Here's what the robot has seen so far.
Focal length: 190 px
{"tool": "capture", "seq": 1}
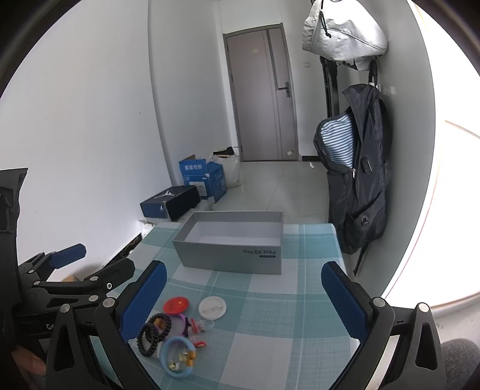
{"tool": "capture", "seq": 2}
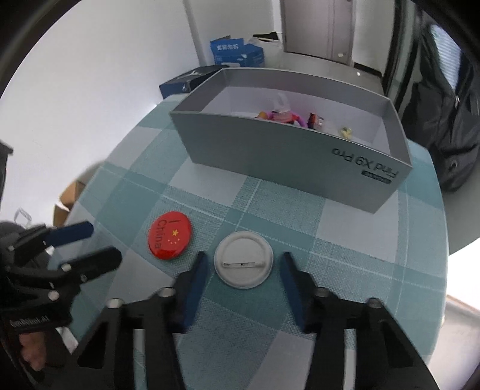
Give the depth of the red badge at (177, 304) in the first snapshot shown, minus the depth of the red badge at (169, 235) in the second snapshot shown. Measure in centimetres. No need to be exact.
10 cm
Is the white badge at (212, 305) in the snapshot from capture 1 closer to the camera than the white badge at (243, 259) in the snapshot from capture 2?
no
